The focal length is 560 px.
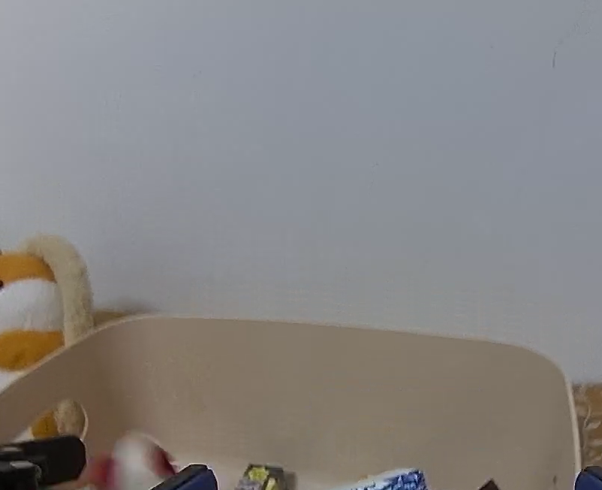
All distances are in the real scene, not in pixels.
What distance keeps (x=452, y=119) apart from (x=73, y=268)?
30.0 centimetres

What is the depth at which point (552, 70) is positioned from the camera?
0.371 metres

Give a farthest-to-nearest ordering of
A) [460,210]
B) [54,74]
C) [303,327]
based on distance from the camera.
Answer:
[54,74] > [460,210] > [303,327]

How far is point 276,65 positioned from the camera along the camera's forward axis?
429 mm

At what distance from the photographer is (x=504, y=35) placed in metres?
0.375

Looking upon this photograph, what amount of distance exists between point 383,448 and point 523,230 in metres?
0.205

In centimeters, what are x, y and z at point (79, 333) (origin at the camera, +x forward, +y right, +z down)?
(36.6, -15.6, 5.5)

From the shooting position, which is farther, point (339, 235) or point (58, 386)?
point (339, 235)

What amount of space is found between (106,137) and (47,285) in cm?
15.6

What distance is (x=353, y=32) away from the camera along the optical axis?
40.6 centimetres

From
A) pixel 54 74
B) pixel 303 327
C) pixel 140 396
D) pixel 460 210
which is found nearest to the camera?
pixel 303 327

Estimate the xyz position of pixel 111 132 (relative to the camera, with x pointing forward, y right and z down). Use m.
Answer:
(0.485, -0.173, -0.105)

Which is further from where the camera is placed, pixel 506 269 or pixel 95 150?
pixel 95 150

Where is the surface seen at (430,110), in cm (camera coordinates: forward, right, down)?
(40.6, 9.3, -10.2)

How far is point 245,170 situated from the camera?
0.461m

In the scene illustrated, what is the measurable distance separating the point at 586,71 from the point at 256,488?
0.369 meters

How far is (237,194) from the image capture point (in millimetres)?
468

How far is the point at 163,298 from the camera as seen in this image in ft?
1.699

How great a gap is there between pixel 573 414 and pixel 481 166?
250 mm

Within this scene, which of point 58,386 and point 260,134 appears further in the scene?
point 260,134

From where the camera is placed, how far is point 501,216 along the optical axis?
41.2 centimetres

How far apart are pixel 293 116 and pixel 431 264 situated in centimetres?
16.1

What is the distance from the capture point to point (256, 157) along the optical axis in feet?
1.492
